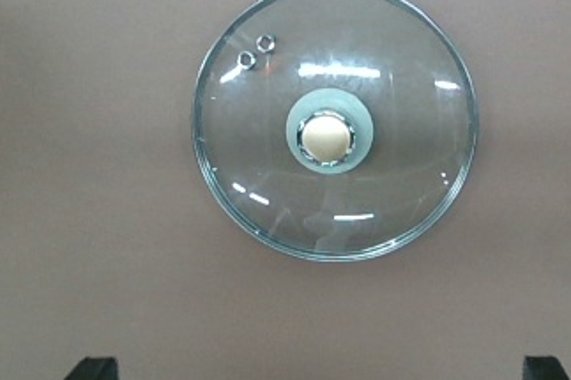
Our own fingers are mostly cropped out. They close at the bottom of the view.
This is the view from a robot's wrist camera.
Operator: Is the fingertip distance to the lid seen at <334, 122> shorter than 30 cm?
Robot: No.
